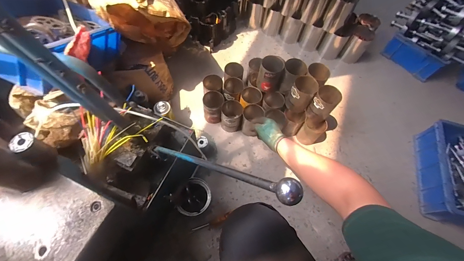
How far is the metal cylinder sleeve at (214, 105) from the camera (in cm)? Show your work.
Endpoints: (213, 90), (213, 123)
Actual span ≈ 14.9 cm
Apparent span = 123 − 90 = 33 px
Focal length ≈ 220 px
Distance from the camera = focal length × actual span / apparent span = 220 × 14.9 / 33 = 99.3 cm
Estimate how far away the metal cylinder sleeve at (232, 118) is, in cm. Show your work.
Endpoints: (231, 100), (231, 132)
Actual span ≈ 14.6 cm
Apparent span = 132 − 100 = 32 px
Distance from the camera = focal length × actual span / apparent span = 220 × 14.6 / 32 = 100.4 cm
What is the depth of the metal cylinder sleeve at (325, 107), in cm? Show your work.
Endpoints: (336, 87), (309, 119)
Actual span ≈ 16.8 cm
Apparent span = √((336 − 309)² + (119 − 87)²) = 42 px
Distance from the camera = focal length × actual span / apparent span = 220 × 16.8 / 42 = 88.0 cm
